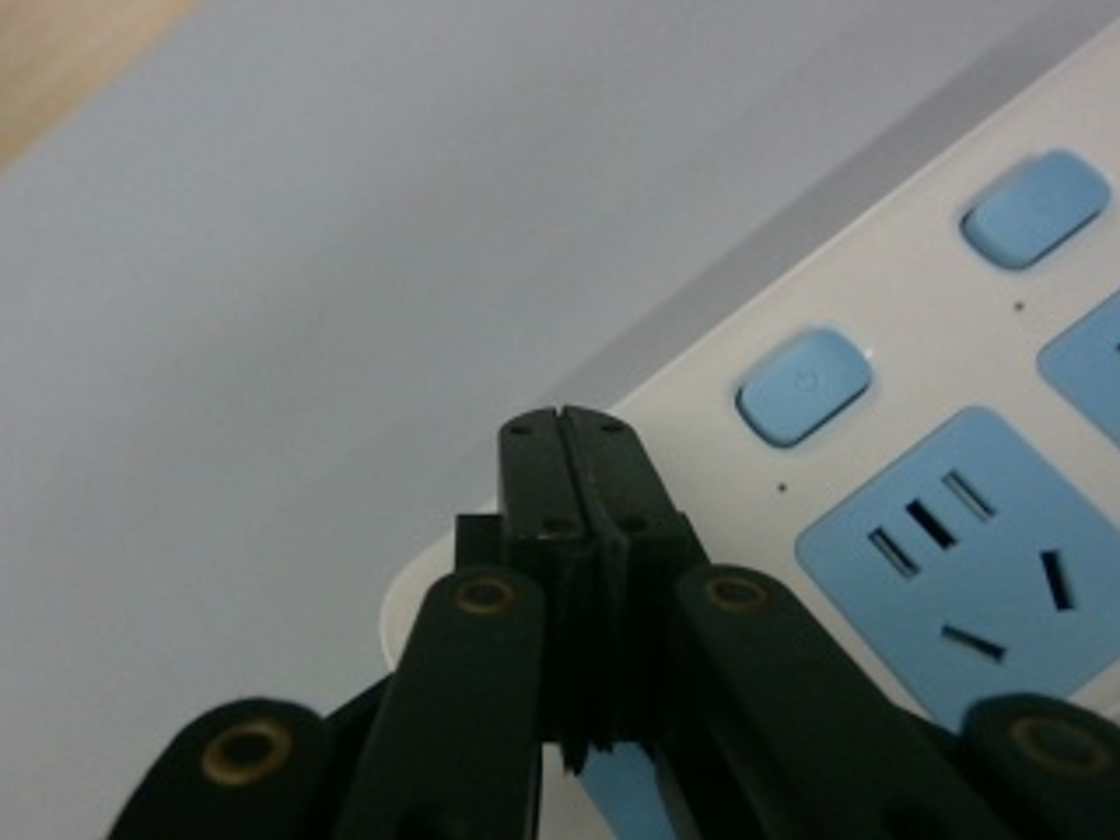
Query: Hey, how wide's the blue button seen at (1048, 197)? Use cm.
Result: 1.2 cm.
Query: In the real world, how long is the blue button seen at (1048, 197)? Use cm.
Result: 1.9 cm.
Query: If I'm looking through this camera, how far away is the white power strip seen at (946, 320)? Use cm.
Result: 10.9 cm.
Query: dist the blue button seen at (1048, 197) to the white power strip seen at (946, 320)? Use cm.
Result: 2.3 cm.
